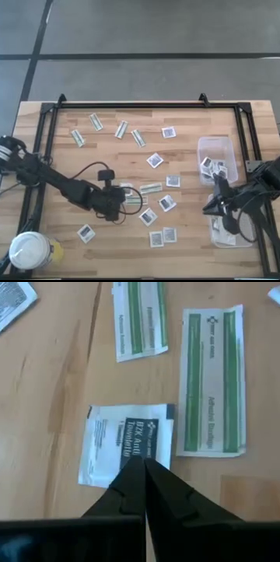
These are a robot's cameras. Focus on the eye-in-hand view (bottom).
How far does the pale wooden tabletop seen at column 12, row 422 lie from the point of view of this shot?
roughly 18.0 cm

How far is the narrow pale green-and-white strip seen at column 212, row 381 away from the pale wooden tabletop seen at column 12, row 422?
roughly 13.7 cm

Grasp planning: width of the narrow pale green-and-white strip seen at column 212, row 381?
roughly 3.5 cm

